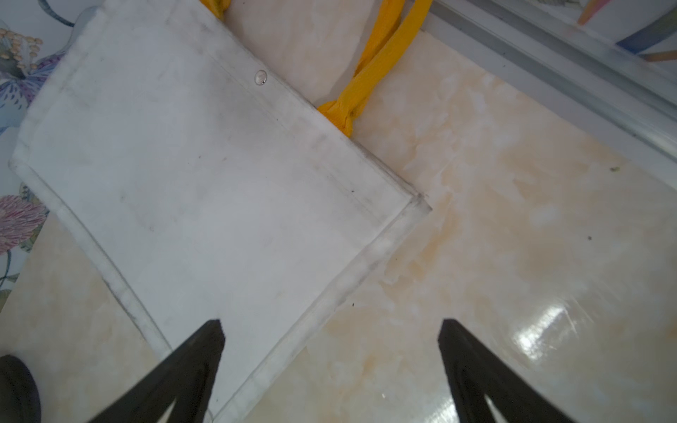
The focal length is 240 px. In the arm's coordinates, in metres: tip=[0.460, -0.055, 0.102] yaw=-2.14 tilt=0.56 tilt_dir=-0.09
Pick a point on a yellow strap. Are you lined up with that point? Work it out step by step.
Yellow strap: pixel (377, 62)
Going straight down, the gripper lands at: (358, 287)
Gap right in the picture ≈ 0.012 m
Gap up in the picture ≈ 0.142 m
Picture right, in the arm's axes = (cos(yaw), sin(yaw)) = (cos(-2.14), sin(-2.14)) = (-0.539, -0.842)
Picture up, in the arm's axes = (-sin(yaw), cos(yaw)) = (0.842, -0.539)
Move = gap right * picture right + gap up * picture up = 0.012 * (-0.539, -0.842) + 0.142 * (0.842, -0.539) = (0.113, -0.087) m
Goal = tip + move = (0.460, -0.055) + (0.113, -0.087) = (0.573, -0.142) m
Length of the move = sqrt(0.113^2 + (-0.087)^2) = 0.143 m
Lined up (within 0.02 m)? 0.143 >= 0.02, so no
